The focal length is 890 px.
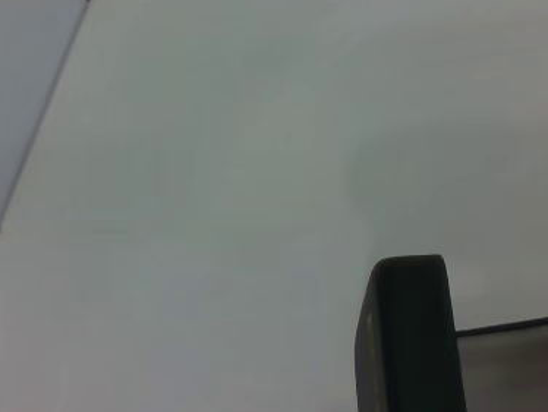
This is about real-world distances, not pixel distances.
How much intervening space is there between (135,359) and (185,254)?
0.050 m

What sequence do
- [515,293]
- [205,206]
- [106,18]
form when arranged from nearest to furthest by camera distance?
1. [515,293]
2. [205,206]
3. [106,18]

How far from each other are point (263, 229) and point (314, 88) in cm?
7.3

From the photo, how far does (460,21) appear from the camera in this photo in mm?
394

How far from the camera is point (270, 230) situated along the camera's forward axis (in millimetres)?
378

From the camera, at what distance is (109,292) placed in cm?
39.4

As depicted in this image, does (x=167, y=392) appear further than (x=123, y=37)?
No

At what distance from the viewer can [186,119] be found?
0.428 m

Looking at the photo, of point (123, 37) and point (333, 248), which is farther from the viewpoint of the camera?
point (123, 37)

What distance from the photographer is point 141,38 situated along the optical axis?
1.530 ft

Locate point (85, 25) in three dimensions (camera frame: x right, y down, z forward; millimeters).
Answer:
(-104, -100, 486)

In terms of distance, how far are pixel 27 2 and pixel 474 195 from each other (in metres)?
0.238

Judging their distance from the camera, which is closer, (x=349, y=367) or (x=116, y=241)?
(x=349, y=367)

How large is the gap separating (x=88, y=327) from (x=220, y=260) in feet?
0.217

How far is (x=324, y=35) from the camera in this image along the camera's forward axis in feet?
1.378

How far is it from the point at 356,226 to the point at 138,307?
0.331 ft

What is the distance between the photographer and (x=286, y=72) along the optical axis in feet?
1.373

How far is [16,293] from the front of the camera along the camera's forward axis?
41.2cm

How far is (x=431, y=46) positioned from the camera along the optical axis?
39.4 cm

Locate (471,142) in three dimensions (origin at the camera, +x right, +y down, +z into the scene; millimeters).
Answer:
(79, -25, 363)

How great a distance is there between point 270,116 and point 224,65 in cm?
4.5

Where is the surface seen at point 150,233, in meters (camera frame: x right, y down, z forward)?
(-0.056, 0.013, 0.402)

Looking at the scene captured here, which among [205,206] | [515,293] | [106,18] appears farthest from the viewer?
[106,18]
